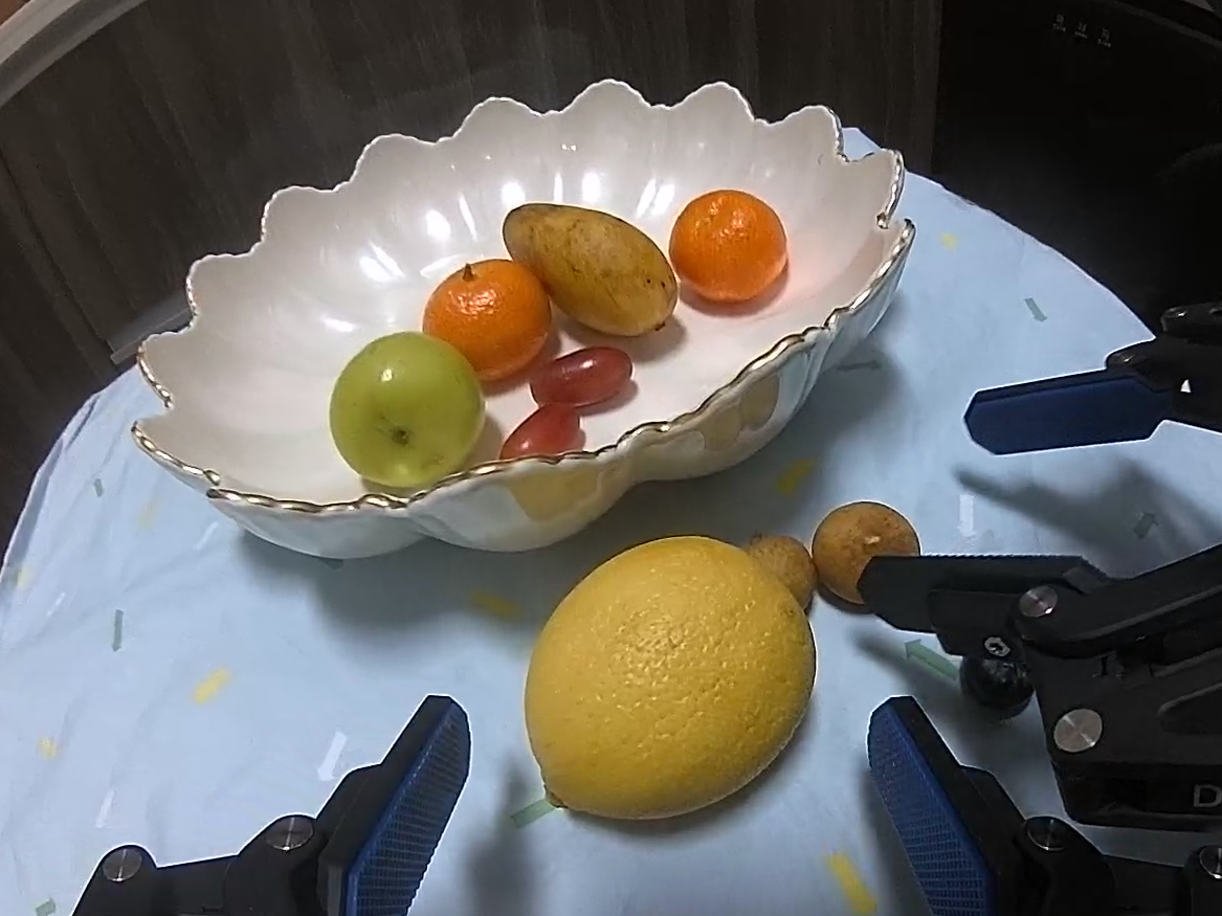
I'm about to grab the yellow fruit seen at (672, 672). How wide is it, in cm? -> Around 5.6 centimeters, I'd say.
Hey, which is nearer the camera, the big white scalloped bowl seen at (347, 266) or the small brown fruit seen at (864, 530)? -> That's the small brown fruit.
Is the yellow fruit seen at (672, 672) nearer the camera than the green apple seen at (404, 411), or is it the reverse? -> It looks like the yellow fruit is nearer.
